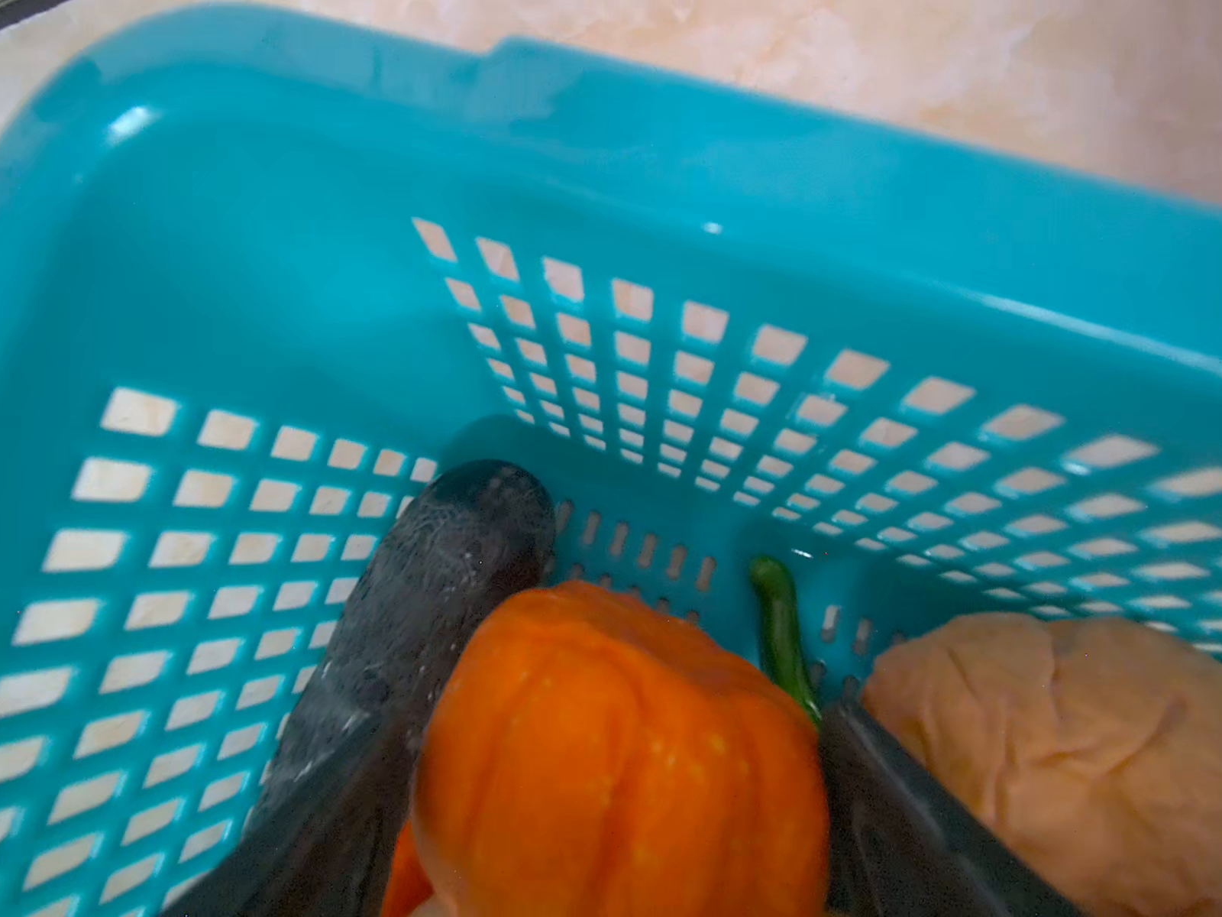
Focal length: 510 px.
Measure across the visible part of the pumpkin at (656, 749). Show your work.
Physical size ≈ 6.5 cm
Endpoints: (423, 749), (816, 749)
Size in the image = 816 - 423 = 393 px
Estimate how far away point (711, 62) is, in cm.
17.0
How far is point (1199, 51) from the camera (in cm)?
15.2
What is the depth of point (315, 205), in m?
0.076
